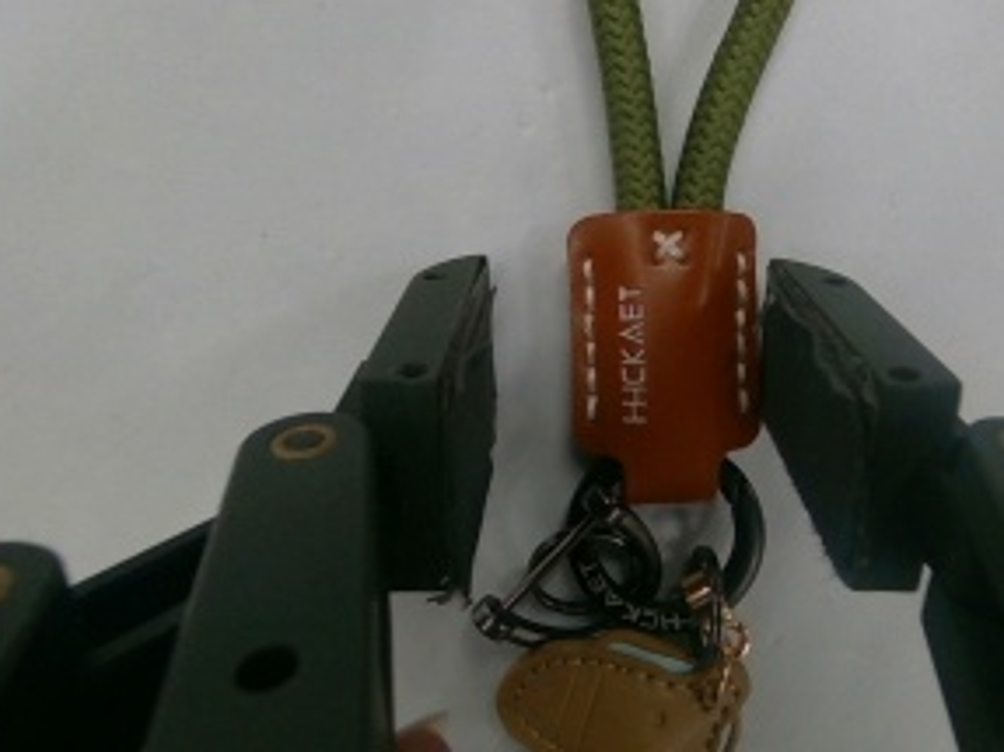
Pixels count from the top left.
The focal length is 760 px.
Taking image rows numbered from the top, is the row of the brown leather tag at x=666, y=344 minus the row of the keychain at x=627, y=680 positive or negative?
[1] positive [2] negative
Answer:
[2] negative
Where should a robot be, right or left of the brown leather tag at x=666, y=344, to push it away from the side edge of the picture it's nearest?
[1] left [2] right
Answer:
[2] right
